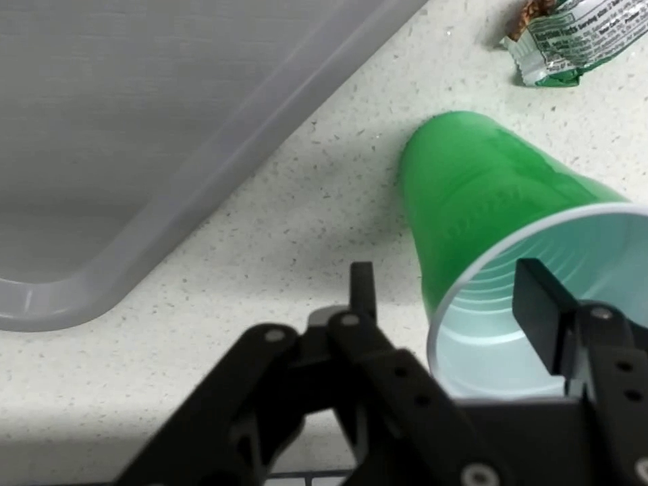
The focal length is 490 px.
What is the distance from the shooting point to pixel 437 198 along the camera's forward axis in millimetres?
181

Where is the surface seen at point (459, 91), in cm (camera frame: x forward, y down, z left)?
(23.0, -7.2, -6.5)

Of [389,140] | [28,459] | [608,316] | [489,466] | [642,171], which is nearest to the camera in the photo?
[489,466]

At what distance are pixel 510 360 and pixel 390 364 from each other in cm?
12.4

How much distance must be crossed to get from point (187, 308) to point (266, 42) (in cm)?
15.7

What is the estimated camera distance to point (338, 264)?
28.4 cm

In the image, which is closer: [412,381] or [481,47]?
[412,381]

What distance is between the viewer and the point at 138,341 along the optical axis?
0.302 meters

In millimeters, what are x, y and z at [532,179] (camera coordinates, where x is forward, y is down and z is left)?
(155, -21, -68)

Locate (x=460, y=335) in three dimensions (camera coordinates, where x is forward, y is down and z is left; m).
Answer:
(0.198, 0.038, -0.056)

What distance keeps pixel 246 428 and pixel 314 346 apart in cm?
3.1

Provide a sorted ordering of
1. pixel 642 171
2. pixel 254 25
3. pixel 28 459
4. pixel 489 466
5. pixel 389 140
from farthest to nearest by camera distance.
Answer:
1. pixel 28 459
2. pixel 642 171
3. pixel 389 140
4. pixel 254 25
5. pixel 489 466

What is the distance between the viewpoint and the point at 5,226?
0.246 meters

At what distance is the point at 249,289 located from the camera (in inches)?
11.31

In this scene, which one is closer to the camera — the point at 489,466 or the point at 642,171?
the point at 489,466

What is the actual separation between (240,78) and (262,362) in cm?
14.7

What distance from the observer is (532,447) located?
0.081 metres

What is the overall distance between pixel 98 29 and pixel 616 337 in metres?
0.209

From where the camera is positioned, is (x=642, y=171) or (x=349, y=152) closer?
(x=349, y=152)

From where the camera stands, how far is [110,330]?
11.57 inches

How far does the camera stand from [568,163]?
10.18 inches

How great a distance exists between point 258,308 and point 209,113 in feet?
0.400

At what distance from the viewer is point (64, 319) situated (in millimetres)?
264
